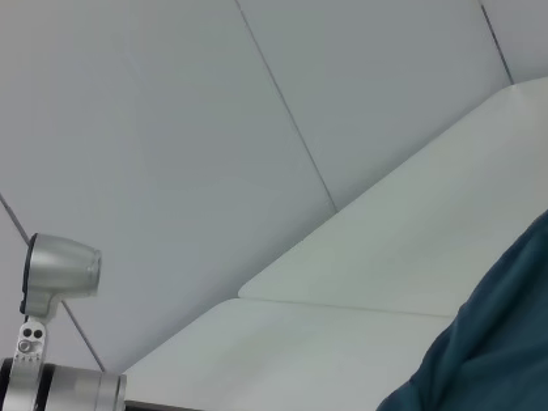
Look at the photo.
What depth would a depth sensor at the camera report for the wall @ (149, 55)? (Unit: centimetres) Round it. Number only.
95

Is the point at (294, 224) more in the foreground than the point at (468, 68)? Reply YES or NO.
YES

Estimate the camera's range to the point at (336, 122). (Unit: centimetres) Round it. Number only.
110

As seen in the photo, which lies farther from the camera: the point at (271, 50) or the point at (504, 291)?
point at (271, 50)

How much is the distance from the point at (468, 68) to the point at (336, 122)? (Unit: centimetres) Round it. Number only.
26

